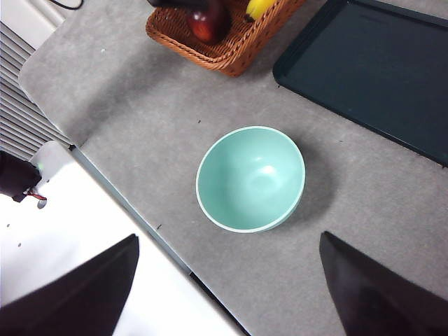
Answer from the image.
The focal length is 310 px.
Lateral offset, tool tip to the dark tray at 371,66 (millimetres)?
173mm right.
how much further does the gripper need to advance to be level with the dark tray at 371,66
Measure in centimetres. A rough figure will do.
30cm.
